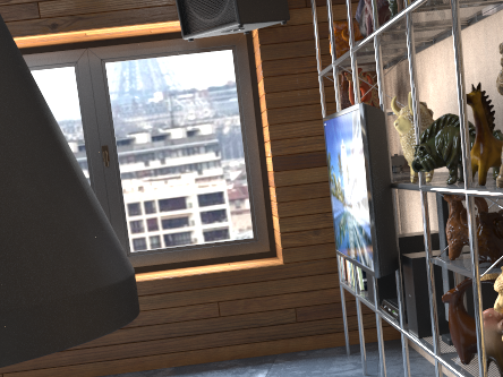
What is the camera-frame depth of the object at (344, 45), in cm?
527.4
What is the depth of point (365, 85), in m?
5.066
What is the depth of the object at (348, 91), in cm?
529.3
